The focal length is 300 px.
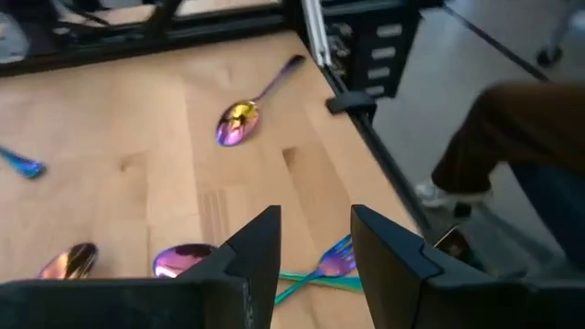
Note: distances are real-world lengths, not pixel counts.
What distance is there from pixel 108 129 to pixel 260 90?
0.633 ft

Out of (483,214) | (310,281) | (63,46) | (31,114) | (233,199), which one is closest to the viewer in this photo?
(310,281)

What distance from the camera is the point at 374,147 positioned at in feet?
1.078

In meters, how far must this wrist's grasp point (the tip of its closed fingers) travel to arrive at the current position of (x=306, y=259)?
0.153

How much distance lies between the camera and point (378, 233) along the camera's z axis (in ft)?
0.272

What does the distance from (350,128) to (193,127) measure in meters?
0.188

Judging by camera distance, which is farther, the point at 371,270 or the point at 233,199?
the point at 233,199

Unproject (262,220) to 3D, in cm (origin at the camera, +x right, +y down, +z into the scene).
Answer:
(-1.0, 1.6, 9.0)

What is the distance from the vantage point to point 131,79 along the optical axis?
42.0 cm

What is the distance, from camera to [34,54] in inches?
16.28

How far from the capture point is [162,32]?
0.448 meters

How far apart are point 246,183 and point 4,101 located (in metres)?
0.363

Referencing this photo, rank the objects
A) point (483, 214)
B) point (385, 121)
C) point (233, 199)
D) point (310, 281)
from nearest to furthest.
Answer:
point (310, 281), point (233, 199), point (483, 214), point (385, 121)

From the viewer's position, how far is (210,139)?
13.49 inches

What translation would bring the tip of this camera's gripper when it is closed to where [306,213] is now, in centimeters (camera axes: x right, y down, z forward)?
(0.1, 2.4, 16.9)

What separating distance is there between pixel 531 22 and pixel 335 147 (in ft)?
9.191

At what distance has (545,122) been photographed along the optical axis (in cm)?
61.9

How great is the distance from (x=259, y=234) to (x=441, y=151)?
152.5 cm

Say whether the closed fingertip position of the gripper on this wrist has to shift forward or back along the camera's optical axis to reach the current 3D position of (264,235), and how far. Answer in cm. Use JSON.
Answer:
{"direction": "back", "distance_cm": 3.1}

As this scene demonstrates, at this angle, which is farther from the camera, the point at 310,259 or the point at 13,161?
the point at 13,161

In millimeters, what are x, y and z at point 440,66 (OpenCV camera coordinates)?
(927, -648, 1882)

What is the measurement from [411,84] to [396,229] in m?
1.881

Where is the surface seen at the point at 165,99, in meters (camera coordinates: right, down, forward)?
(-0.171, -0.091, 0.391)

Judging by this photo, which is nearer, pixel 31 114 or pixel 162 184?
pixel 162 184

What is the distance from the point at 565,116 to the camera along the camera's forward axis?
59.7 centimetres

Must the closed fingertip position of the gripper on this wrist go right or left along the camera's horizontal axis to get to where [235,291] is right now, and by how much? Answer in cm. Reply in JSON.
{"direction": "left", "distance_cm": 2.0}

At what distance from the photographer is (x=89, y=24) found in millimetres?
459
